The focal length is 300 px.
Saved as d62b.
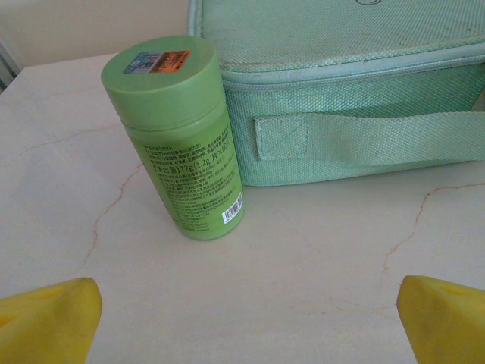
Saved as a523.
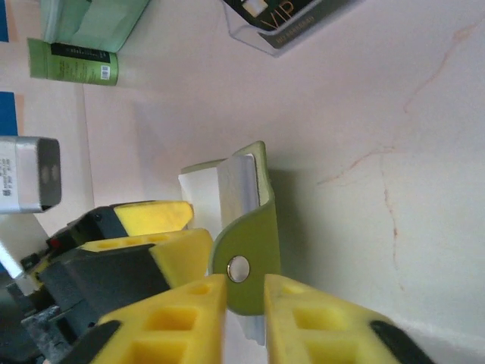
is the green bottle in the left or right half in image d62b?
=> Left
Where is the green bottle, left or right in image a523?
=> Left
